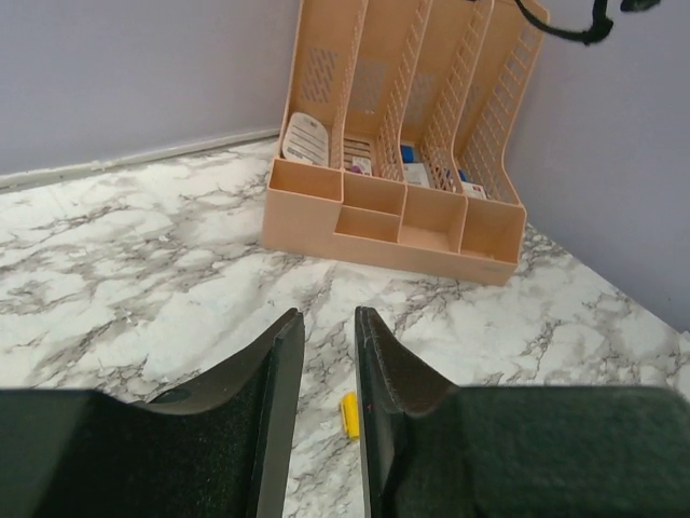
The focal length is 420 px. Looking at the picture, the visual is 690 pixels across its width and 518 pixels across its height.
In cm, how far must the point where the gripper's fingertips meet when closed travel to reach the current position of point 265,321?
30.3

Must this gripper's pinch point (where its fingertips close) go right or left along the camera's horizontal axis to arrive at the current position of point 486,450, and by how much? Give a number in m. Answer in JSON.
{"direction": "right", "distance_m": 0.017}

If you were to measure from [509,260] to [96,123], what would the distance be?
0.57 m

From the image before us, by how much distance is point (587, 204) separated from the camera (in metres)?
0.64

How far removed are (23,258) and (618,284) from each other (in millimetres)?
782

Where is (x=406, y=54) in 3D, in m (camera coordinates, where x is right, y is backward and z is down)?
(0.085, -0.615, -0.307)

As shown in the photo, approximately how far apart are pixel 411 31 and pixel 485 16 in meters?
0.10

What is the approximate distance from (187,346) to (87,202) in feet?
0.79

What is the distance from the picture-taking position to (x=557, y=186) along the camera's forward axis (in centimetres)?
66.8

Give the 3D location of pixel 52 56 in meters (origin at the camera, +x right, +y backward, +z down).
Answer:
(-0.328, -0.462, -0.230)

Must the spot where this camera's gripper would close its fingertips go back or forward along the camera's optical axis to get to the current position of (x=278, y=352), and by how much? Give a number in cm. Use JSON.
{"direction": "back", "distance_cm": 4.9}

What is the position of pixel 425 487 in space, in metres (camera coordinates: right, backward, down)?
(0.008, -0.046, 0.025)

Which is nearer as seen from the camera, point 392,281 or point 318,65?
point 392,281

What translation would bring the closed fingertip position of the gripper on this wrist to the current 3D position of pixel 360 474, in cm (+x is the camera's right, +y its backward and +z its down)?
(1.7, -20.3, 15.7)

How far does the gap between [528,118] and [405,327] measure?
420 millimetres

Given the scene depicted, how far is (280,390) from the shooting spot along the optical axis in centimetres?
10.0

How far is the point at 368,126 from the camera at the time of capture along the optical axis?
2.432ft

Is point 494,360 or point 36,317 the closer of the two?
point 36,317

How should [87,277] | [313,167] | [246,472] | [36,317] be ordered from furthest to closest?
[313,167], [87,277], [36,317], [246,472]

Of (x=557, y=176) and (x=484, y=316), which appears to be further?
(x=557, y=176)

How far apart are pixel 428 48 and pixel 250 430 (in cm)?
69.0

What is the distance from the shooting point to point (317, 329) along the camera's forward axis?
447 mm

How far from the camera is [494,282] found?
557 millimetres

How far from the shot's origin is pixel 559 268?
0.63 metres

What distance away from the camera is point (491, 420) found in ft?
0.10

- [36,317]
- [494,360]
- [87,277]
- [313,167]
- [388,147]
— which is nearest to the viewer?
[36,317]

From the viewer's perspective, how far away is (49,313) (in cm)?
38.8
